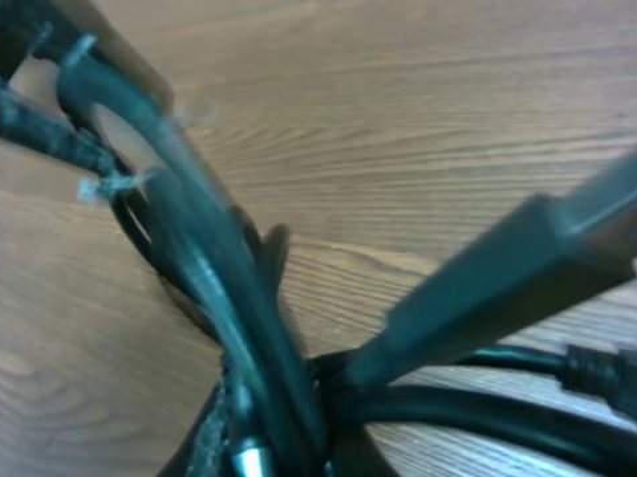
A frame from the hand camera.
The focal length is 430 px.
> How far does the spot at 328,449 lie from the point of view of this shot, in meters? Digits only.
0.062
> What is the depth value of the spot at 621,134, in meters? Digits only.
0.284
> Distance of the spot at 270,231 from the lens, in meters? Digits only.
0.344
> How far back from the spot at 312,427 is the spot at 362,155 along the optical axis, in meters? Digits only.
0.290
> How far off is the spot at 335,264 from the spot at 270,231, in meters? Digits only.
0.068
